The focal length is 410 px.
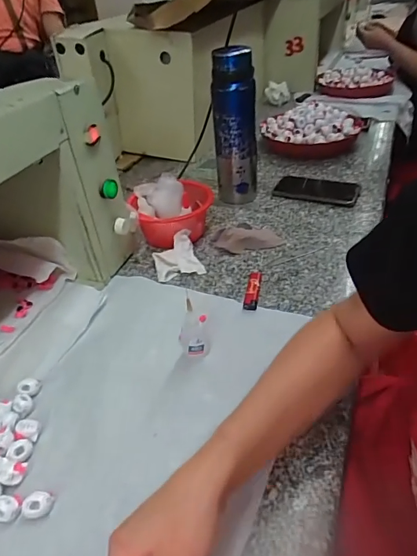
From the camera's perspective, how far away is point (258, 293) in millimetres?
603

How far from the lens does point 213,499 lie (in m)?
0.280

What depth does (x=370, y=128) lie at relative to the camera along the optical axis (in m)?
1.071

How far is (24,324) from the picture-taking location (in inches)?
22.80

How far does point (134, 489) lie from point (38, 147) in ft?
1.287

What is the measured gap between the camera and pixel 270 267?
0.661m

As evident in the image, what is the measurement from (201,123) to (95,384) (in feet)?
2.505

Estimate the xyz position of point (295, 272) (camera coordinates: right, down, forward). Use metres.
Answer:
(0.136, -0.009, 0.648)

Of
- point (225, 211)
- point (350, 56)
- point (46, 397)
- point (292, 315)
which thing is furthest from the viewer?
point (350, 56)

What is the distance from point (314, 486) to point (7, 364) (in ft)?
1.275

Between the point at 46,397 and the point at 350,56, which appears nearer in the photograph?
the point at 46,397

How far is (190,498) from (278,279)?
1.331 ft

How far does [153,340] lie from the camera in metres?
0.555

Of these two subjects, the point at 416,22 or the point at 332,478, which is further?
the point at 416,22

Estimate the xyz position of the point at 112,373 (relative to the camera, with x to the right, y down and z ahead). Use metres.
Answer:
(-0.119, 0.117, 0.511)

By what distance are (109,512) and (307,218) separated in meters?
0.579

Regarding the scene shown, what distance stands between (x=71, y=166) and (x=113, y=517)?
0.409 m

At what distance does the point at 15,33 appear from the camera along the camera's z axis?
1.600 metres

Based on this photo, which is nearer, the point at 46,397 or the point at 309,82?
the point at 46,397

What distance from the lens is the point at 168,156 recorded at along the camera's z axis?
106.6 centimetres

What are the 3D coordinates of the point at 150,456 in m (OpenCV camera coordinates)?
(-0.060, 0.185, 0.429)

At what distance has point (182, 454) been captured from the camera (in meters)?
0.434

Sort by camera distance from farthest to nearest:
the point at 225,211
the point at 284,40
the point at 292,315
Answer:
1. the point at 284,40
2. the point at 225,211
3. the point at 292,315
